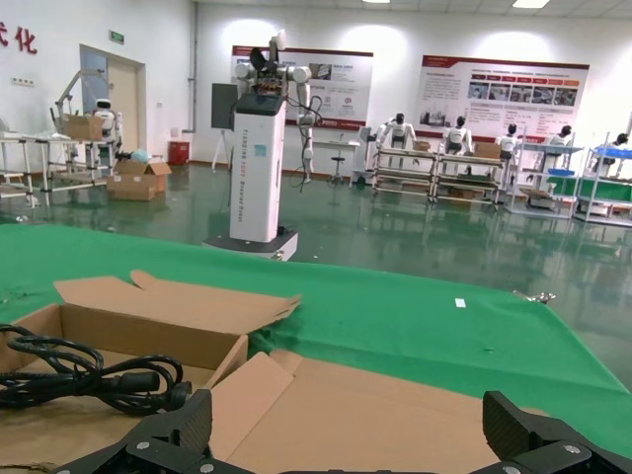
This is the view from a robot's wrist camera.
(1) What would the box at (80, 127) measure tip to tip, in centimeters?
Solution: Around 45.0 cm.
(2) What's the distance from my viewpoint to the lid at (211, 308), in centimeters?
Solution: Around 56.7 cm.
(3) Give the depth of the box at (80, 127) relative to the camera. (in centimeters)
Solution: Around 481.1 cm.
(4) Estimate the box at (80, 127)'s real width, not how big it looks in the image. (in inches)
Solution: Around 12.0 in.
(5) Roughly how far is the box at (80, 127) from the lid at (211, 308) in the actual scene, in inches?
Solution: Around 209.3 in.
